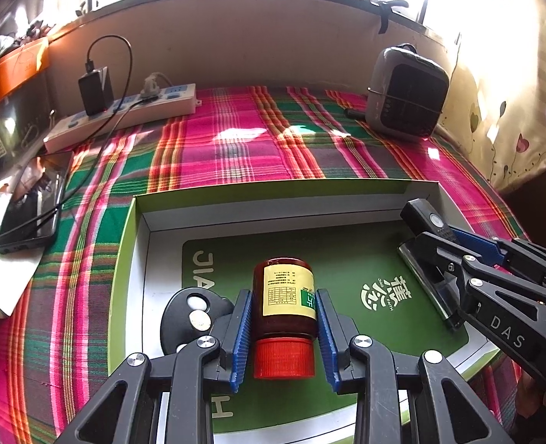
- Tell me if the black key fob at (190, 316) is farther away than the plaid cloth at (244, 139).
- no
- Quick sanity check: the shallow box at (144, 224) more than 300mm out from the camera?
- no
- quick check: the spot at pixel (383, 75) or the brown jar at (284, 301) closer to cam?
- the brown jar at (284, 301)
- Tell me which of the dark green printed mat at (344, 255) and the spot at pixel (121, 170) is more distant from the lens.
- the spot at pixel (121, 170)
- Going by depth from the camera, is the spot at pixel (353, 379) the nearer one relative to the spot at pixel (271, 113)?
- yes
- Of the spot at pixel (423, 158) and the spot at pixel (209, 236), which has the smaller depth?
- the spot at pixel (209, 236)
- Need depth of the spot at pixel (319, 262) from the camera.
- approx. 149mm
- How long would a straight line from the shallow box at (144, 224) to the black key fob at (190, 316) be?
- approx. 77mm
